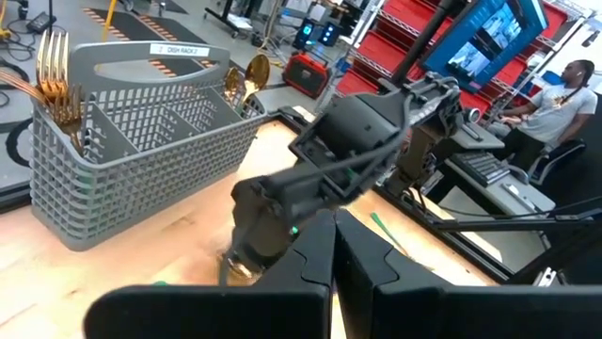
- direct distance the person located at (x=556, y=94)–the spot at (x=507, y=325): 404.1 cm
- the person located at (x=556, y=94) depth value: 306.7 cm
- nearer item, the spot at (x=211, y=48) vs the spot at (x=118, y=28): The spot at (x=211, y=48)
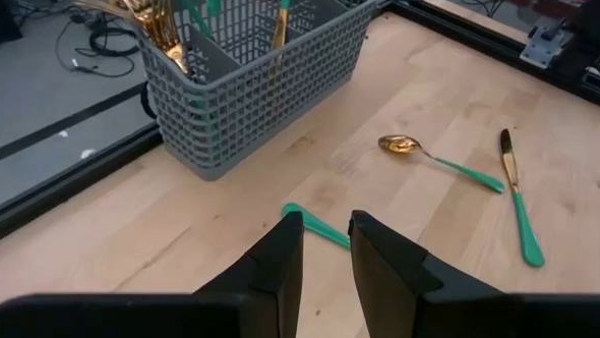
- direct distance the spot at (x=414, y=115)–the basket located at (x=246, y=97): 27.5 cm
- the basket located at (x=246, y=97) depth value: 33.2 cm
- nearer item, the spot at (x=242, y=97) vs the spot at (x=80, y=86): The spot at (x=242, y=97)
